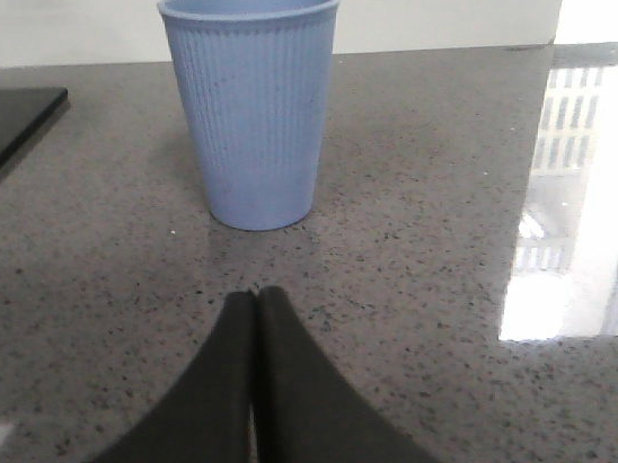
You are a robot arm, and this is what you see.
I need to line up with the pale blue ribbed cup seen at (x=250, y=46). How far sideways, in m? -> Left 0.003 metres.
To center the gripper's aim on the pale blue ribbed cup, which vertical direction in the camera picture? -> Up.
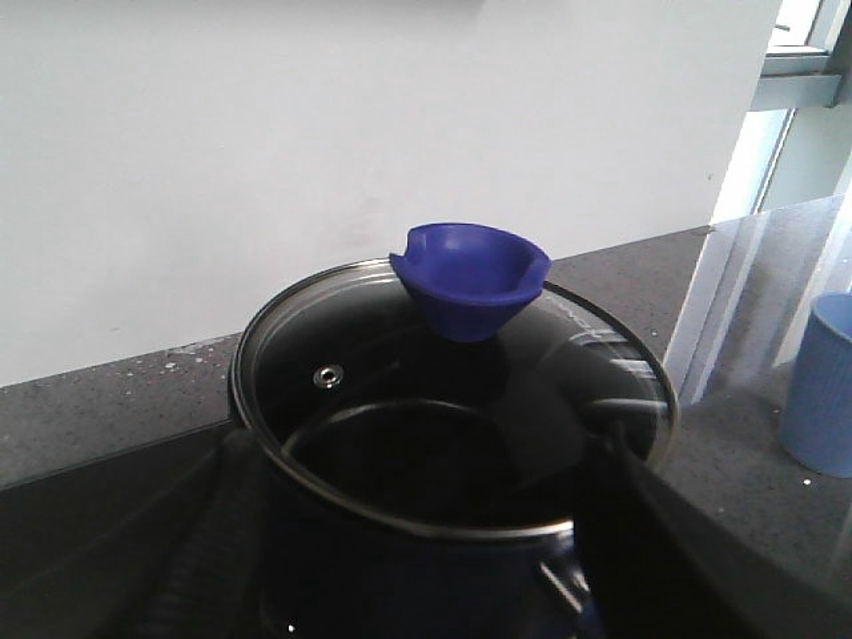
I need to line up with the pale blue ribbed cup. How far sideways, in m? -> Right 0.264 metres.
